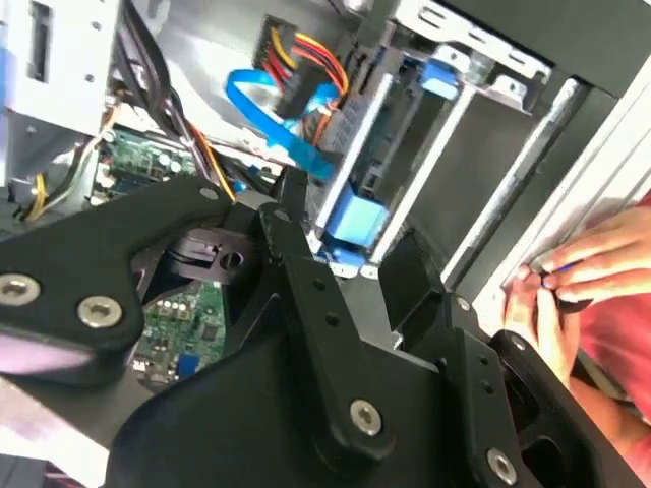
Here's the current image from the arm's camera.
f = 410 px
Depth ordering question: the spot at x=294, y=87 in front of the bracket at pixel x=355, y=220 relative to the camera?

Yes

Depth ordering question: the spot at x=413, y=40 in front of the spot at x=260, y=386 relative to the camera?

No

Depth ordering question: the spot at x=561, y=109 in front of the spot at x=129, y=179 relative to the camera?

Yes

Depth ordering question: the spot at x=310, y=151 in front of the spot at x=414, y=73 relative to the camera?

Yes

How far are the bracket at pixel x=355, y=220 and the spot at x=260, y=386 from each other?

That's roughly 15.8 cm.

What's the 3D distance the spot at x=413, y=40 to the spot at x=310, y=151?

About 8.1 cm apart.

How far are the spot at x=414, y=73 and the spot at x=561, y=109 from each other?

Just about 7.4 cm.

